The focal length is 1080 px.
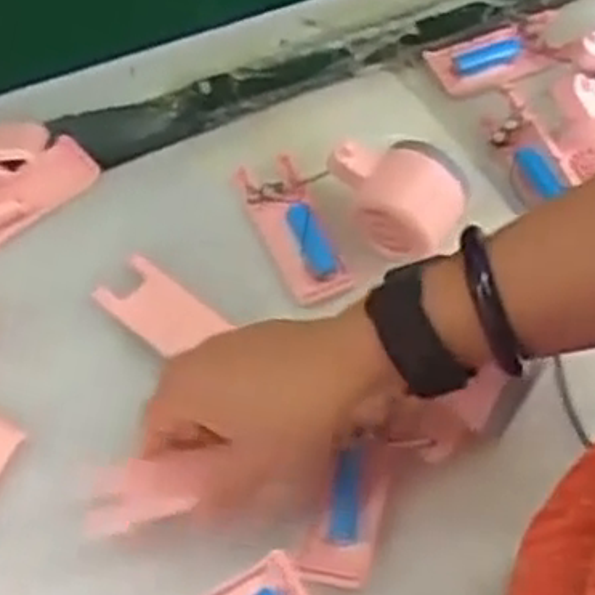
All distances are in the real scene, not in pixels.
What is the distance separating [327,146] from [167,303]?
5.74 inches

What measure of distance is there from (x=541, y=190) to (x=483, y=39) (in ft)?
0.478

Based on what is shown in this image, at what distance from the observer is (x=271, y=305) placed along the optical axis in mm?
642

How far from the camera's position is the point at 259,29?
75.3 cm

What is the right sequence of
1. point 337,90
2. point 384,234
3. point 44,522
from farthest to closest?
point 337,90, point 384,234, point 44,522

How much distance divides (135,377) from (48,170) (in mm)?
151

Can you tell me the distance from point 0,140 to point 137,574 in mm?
286

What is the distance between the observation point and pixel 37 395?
0.611m

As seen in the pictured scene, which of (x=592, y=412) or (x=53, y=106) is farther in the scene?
(x=53, y=106)

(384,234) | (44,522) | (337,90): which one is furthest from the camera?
(337,90)

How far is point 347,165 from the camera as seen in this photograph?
2.121ft

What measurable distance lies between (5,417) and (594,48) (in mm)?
440

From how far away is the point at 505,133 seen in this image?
0.698 metres

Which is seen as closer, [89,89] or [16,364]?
[16,364]

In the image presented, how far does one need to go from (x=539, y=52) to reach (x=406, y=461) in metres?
0.333

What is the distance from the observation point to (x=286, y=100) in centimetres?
72.0

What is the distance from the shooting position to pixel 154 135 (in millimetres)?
697

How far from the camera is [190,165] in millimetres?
674

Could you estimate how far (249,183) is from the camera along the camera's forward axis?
666 millimetres

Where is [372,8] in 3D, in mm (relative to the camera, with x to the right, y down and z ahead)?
(55, -210, 771)

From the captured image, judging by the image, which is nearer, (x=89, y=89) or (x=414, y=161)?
(x=414, y=161)

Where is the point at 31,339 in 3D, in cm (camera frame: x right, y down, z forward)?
(-15.2, 2.3, 62.7)

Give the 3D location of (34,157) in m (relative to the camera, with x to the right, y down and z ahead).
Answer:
(-0.164, -0.087, 0.672)
